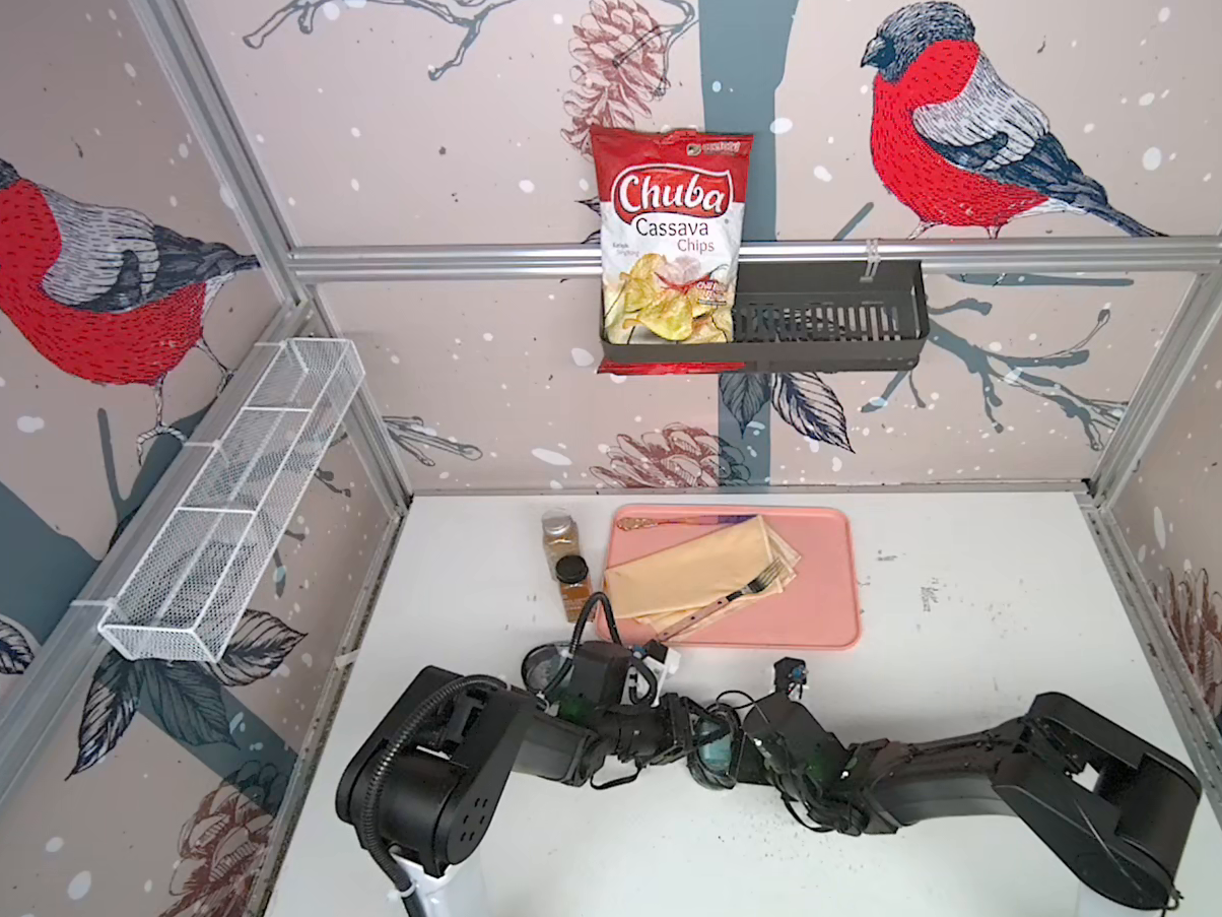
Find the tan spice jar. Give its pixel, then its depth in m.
(559, 533), 1.046 m
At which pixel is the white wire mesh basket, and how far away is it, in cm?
(289, 397), 91.0 cm
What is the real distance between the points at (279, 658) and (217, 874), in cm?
25.8
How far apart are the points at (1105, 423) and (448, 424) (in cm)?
105.0
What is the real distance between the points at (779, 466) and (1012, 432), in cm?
38.0
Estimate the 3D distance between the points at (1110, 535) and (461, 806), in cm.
111.5
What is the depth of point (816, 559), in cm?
112.2
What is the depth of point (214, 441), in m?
0.782
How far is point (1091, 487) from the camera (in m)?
1.253
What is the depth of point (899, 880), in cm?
83.6
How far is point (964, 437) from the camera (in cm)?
120.9
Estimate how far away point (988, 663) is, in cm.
102.8
